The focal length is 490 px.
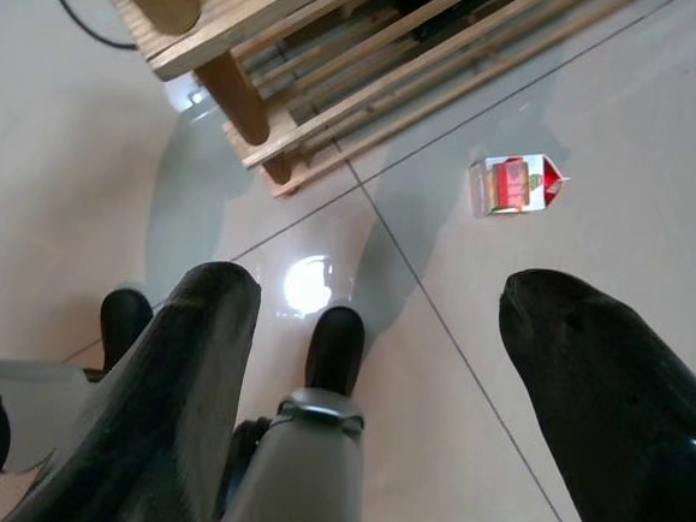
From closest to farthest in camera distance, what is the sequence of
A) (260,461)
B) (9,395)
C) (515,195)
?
(260,461) < (9,395) < (515,195)

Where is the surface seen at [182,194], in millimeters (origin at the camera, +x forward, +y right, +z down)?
(646, -227, -90)

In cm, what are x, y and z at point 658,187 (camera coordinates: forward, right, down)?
(64.6, 42.3, -10.0)

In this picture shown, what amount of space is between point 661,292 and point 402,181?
15.00 inches

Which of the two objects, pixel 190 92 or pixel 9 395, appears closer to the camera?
pixel 9 395

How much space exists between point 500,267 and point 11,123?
0.700 metres

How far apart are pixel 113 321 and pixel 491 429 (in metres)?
0.529

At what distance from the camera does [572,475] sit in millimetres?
80

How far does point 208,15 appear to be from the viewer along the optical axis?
0.191 metres

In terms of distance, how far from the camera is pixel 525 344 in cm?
9.4

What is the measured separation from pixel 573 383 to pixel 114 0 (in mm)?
213

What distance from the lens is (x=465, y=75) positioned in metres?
0.630

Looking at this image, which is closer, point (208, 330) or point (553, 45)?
point (208, 330)

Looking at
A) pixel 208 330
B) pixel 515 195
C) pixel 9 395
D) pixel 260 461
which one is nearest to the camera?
pixel 208 330

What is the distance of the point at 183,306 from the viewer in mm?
76

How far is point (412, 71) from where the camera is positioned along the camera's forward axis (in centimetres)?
39.0

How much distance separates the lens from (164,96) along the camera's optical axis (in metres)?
0.641

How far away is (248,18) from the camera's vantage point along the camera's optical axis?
194mm

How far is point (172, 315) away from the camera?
73mm

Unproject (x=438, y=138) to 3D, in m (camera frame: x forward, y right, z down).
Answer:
(0.650, 0.124, -0.166)

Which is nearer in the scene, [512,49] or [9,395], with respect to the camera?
[9,395]

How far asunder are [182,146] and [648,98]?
642 millimetres

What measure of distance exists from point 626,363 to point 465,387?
2.017 feet
